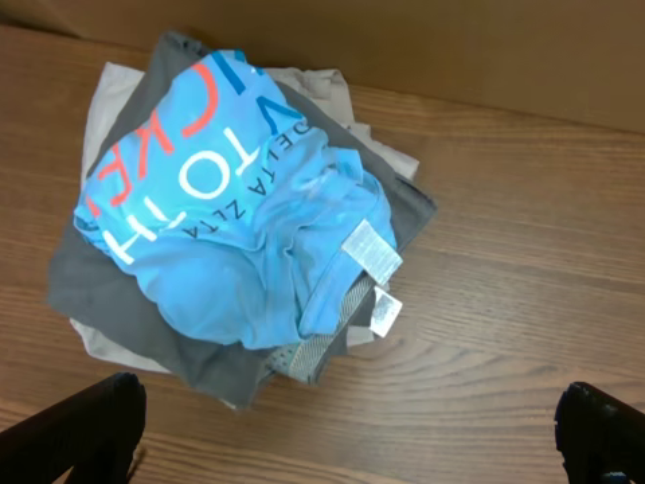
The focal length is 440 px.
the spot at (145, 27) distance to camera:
44.6 cm.
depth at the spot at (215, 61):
32.8 cm.
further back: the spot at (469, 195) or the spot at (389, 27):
The spot at (469, 195).
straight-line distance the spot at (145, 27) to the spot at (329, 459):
45.1 cm.
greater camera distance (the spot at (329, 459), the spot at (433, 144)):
The spot at (433, 144).
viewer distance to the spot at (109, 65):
46.9 cm.
